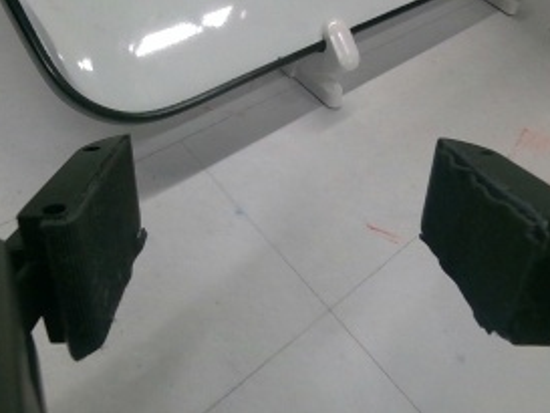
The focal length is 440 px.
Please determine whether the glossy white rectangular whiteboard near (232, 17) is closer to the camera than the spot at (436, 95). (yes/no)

yes

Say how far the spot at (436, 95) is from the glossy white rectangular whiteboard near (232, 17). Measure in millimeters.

124 mm

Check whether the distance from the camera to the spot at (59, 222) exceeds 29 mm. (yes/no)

yes

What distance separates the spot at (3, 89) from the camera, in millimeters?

181 mm

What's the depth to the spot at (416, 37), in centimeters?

26.2 cm

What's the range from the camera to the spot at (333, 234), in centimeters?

17.2 cm

